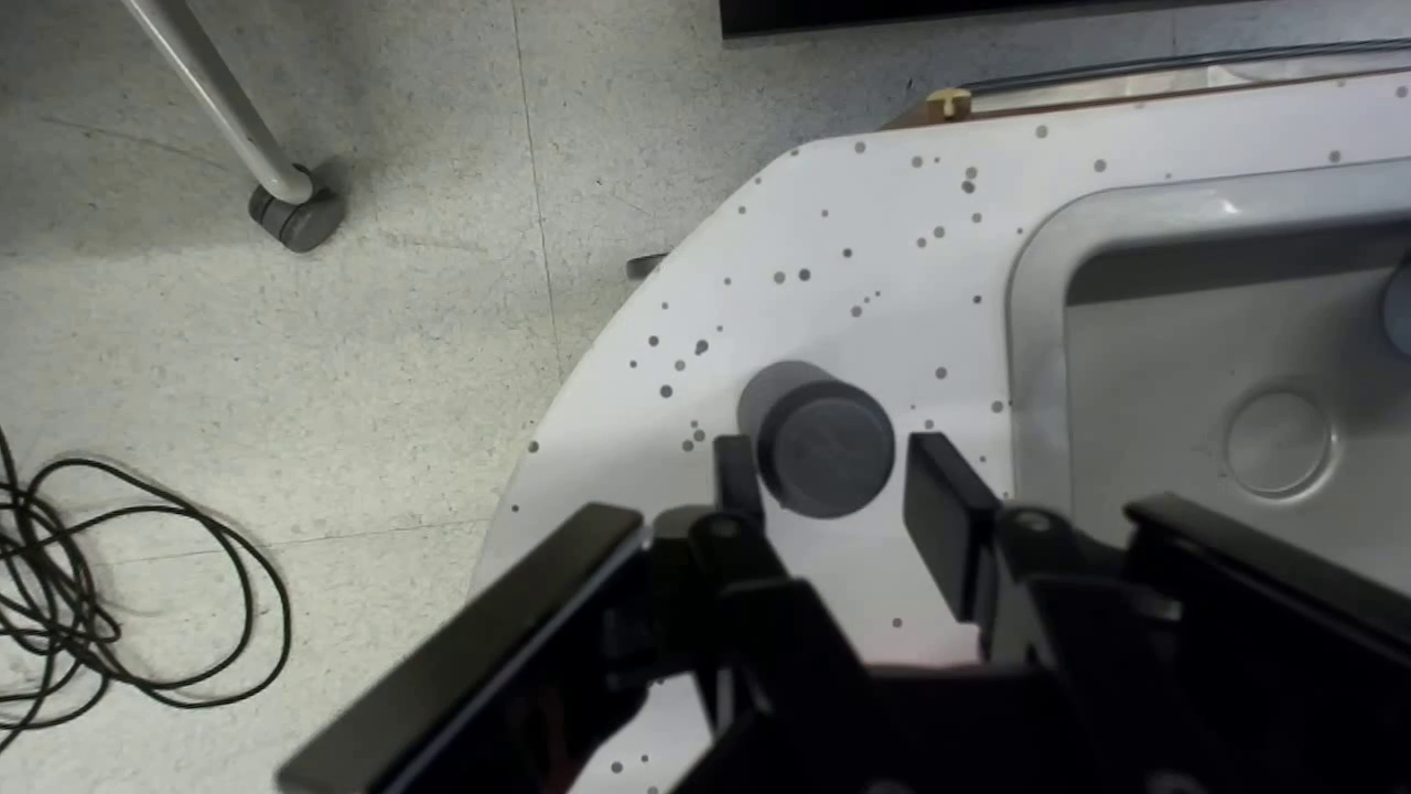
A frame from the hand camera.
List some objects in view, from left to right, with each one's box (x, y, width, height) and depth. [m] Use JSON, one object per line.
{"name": "black cable", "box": [0, 429, 292, 324], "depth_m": 0.777}
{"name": "black caster wheel", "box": [248, 165, 98, 88], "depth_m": 0.686}
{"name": "dark gray cylinder", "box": [737, 361, 158, 157], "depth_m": 0.158}
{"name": "gray plastic sink", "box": [1009, 161, 402, 430], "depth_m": 0.284}

